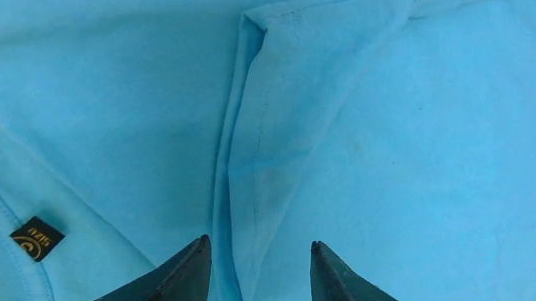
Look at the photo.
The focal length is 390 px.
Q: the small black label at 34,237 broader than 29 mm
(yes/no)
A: No
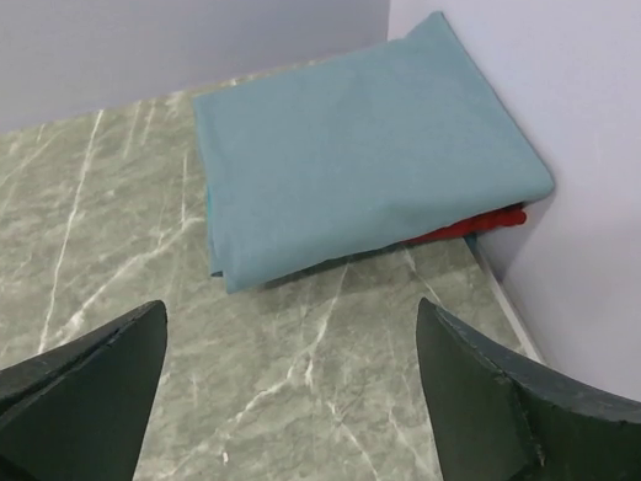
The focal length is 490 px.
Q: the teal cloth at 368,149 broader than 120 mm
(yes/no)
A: Yes
